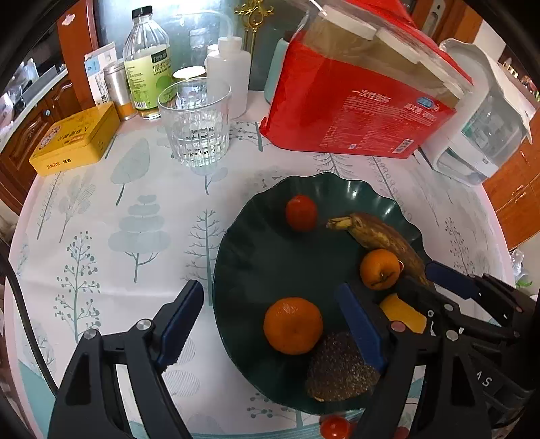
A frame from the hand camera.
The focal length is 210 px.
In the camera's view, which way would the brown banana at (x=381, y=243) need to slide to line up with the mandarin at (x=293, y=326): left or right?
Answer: left
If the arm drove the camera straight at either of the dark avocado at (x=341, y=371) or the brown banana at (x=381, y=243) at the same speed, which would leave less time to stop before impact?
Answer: the dark avocado
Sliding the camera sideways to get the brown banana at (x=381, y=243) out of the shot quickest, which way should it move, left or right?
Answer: left
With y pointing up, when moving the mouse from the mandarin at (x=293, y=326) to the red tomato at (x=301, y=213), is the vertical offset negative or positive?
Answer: positive
